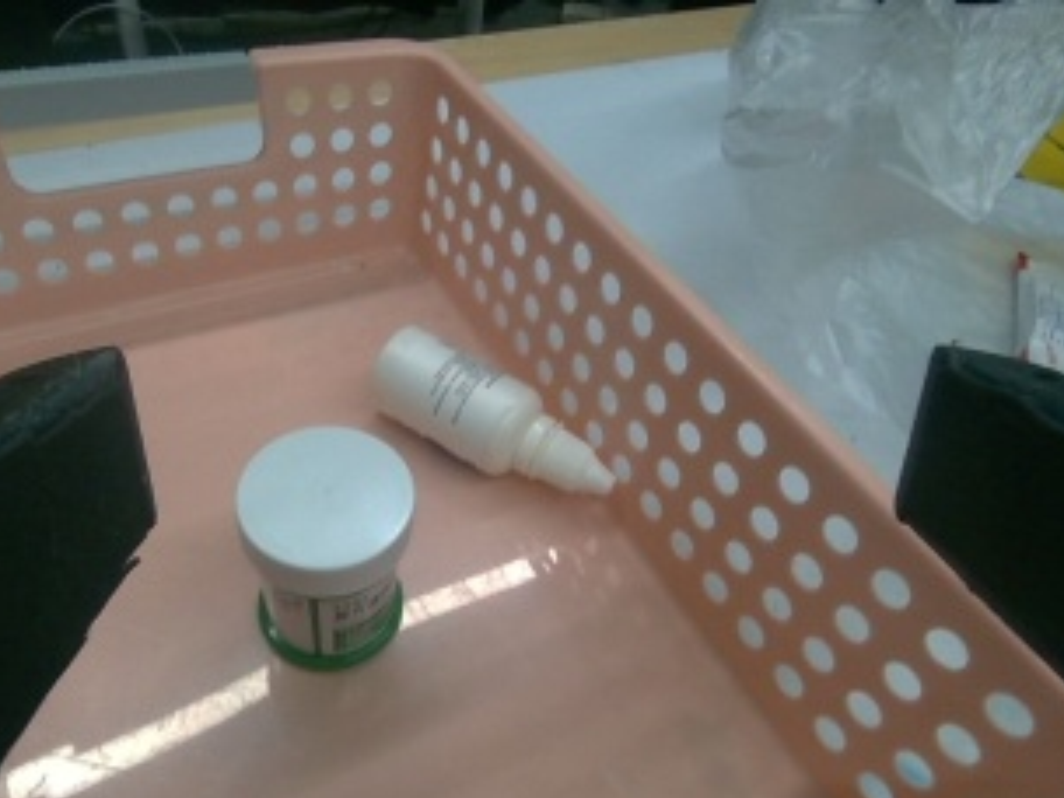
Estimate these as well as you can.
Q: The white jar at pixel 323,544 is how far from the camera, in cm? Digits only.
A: 16.4
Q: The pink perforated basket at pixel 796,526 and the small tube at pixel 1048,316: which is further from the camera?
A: small tube
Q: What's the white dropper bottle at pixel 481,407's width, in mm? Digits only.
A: 28
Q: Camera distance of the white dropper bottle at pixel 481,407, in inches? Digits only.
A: 9.1
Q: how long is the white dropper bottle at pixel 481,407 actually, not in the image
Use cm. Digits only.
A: 8.3
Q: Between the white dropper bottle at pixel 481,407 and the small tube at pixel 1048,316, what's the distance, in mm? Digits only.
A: 270
